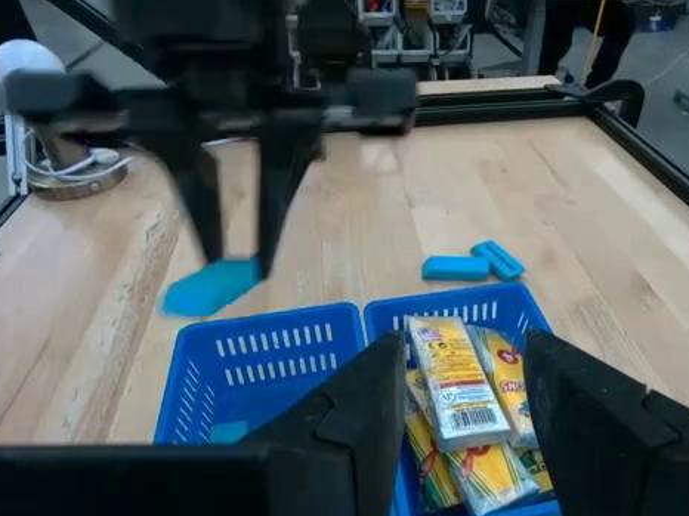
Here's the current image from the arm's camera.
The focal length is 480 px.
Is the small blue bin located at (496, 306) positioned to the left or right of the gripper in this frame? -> Right.
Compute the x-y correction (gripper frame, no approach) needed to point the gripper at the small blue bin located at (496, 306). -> Right by 0.045 m, then down by 0.090 m.
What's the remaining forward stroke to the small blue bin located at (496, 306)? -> 0.210 m.
